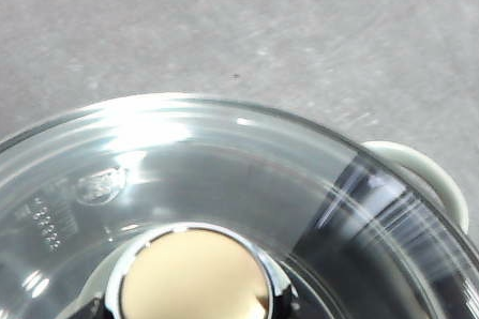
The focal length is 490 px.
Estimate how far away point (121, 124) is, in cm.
22.9
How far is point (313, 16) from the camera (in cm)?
48.3
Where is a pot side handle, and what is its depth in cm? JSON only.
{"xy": [412, 162], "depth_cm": 24.9}
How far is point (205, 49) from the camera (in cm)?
44.9
